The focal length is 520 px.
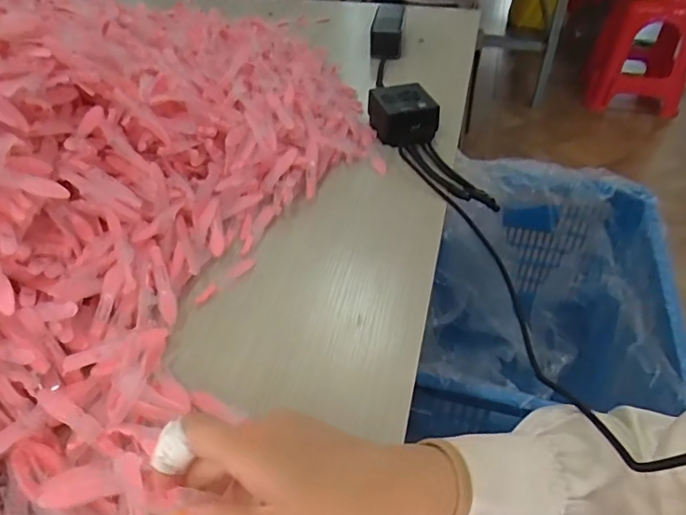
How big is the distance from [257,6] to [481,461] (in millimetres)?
1042

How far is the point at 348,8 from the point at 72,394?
93.4 centimetres

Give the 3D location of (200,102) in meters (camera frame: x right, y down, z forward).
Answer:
(-0.164, -0.178, 0.601)

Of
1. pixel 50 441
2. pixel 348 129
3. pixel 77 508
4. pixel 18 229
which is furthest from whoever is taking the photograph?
pixel 348 129

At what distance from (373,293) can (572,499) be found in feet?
1.59

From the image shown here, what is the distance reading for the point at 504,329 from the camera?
121.6 centimetres

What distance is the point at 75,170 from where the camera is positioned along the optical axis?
19.28 inches

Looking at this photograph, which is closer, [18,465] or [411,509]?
[411,509]

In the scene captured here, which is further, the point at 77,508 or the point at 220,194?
the point at 220,194

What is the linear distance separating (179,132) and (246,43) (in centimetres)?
26.3

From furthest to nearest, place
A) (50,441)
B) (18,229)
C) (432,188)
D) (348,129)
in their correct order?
(348,129), (432,188), (18,229), (50,441)

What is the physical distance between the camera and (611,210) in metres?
1.21

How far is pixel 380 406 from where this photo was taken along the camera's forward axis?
86.1cm

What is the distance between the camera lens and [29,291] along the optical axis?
1.349 feet

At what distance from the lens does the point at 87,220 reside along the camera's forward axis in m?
0.48

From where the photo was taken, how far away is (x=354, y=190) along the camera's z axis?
2.146 ft

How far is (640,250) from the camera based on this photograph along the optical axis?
1.08 metres

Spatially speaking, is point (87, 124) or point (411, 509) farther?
point (87, 124)

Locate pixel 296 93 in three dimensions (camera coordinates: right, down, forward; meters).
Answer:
(-0.061, -0.213, 0.680)

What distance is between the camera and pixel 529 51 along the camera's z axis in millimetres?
2155

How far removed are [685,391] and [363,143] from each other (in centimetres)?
59.3

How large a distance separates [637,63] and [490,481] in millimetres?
2356

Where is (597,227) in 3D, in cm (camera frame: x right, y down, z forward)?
(61.0, -7.1, 124.9)
